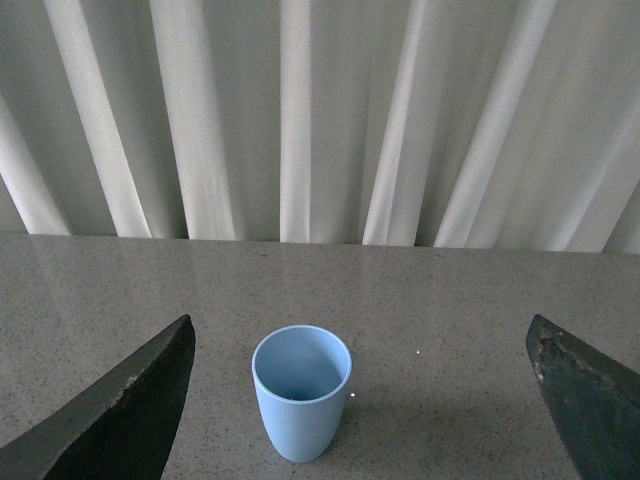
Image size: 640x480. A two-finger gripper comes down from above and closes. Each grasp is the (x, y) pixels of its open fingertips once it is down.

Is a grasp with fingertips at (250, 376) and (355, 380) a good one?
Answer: Yes

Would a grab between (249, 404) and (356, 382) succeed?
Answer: Yes

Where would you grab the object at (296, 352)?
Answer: [[248, 384], [355, 383]]

